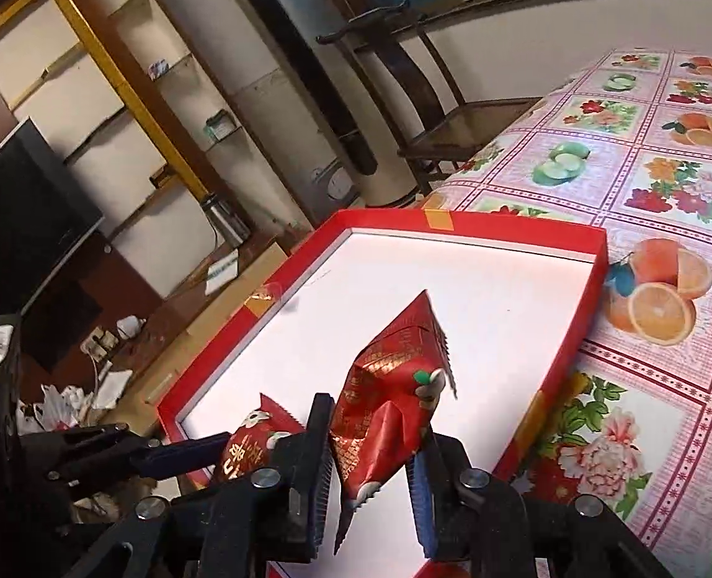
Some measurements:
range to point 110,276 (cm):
171
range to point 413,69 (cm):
124
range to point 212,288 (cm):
167
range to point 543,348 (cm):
19
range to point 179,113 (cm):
168
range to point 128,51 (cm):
136
